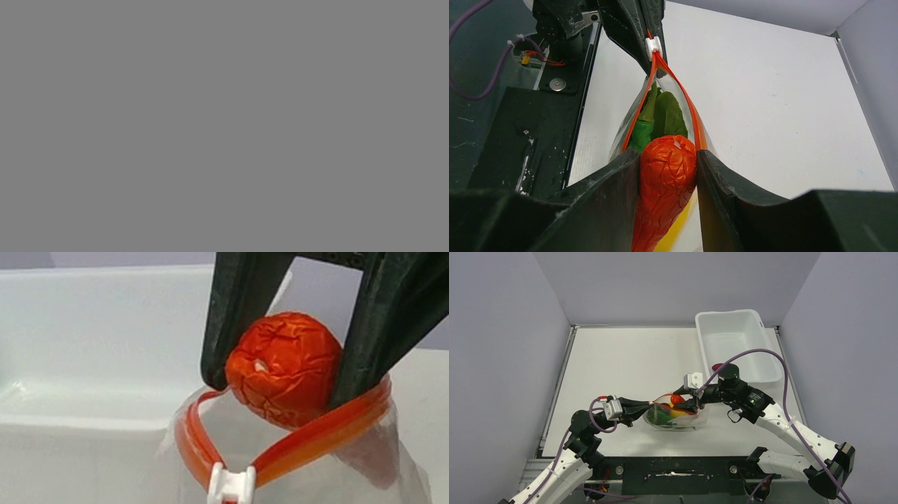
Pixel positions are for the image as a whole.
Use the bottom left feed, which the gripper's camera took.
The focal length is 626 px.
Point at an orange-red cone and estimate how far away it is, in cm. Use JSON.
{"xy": [283, 369], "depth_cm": 18.9}
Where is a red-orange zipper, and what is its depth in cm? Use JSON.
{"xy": [305, 445], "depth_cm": 17.5}
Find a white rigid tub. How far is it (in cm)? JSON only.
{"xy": [19, 390], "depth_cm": 80.7}
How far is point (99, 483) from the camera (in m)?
0.50
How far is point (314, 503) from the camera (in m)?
0.18
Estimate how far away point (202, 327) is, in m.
0.70
